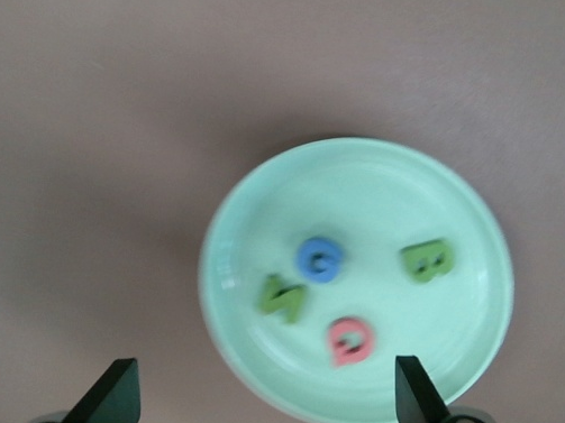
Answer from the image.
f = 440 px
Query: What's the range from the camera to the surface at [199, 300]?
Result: around 33.6 centimetres
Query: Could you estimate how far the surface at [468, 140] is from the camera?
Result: around 27.1 centimetres
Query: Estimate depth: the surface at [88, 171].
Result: around 33.5 centimetres
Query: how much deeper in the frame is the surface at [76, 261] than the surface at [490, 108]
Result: around 8.8 centimetres
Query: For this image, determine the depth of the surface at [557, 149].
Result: around 26.1 centimetres
